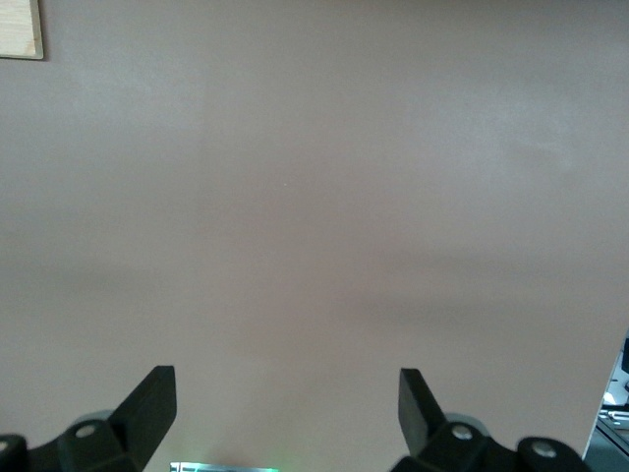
measured depth of the spot at pixel column 577, row 62: 55.8 centimeters.
the spot at pixel column 0, row 336 distance from viewpoint: 61.1 centimeters.
camera range to the spot at pixel column 132, row 259: 59.2 centimeters.
real distance the spot at pixel column 479, row 90 to the spot at pixel column 581, row 90: 15.8 centimeters.
depth reading for the spot at pixel column 435, row 193: 59.3 centimeters.
the spot at pixel column 479, row 90 depth (from camera): 56.0 centimeters.
